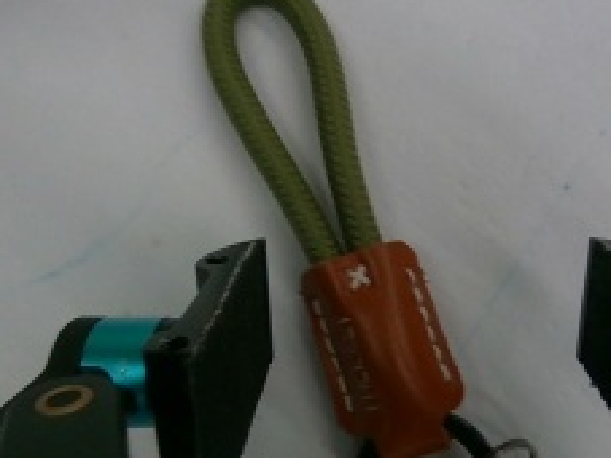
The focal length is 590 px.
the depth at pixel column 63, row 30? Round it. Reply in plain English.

Estimated at 13 cm.

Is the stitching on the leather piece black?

No, the stitching is white.

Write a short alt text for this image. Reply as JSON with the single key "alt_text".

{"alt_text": "A green cord and brown leather keychain on a pale surface between two black gripper fingers"}

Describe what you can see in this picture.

A keychain with a looped cord and a stitched brown leather piece lies on a whitish surface. Dark gripper fingers show at the left and right, and the left one is joined to a mechanism with a shiny teal part. A bit of a metal ring is visible at the bottom edge.

